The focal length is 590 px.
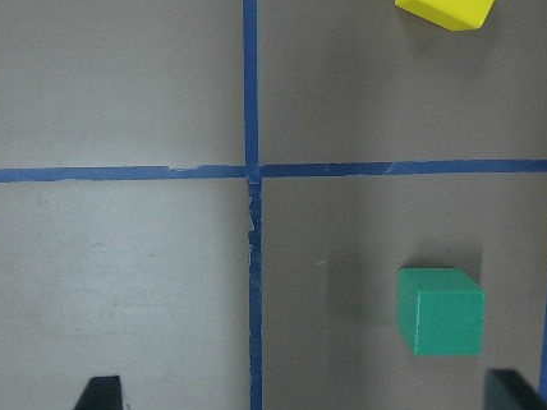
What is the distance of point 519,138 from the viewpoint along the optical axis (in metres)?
0.452

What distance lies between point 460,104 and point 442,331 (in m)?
0.166

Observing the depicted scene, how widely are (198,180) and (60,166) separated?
101 mm

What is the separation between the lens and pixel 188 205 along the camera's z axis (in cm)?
44.4

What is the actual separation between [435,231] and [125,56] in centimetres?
26.7

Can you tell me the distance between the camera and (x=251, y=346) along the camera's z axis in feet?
1.564

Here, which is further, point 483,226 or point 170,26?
point 483,226

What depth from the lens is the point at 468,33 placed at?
1.408 feet

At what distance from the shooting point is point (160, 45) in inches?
16.25

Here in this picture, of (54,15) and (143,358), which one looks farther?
(143,358)

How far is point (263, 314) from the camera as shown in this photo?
18.53 inches

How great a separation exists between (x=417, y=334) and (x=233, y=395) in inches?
6.22

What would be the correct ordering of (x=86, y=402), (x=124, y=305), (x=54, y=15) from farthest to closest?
(x=124, y=305)
(x=54, y=15)
(x=86, y=402)

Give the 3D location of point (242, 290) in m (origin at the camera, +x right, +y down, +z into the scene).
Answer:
(-0.024, 0.066, 0.464)

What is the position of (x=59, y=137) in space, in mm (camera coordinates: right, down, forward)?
(-155, -49, 423)

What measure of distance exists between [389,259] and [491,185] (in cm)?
9.6

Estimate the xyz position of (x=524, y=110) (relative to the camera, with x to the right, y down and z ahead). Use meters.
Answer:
(0.188, -0.071, 0.447)

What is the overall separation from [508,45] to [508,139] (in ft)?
0.230

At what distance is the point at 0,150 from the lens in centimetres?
42.2

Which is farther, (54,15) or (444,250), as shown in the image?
(444,250)

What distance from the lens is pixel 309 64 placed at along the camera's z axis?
425 millimetres

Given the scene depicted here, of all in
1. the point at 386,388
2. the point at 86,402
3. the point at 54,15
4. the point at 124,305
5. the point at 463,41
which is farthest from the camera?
the point at 386,388

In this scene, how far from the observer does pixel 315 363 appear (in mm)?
485
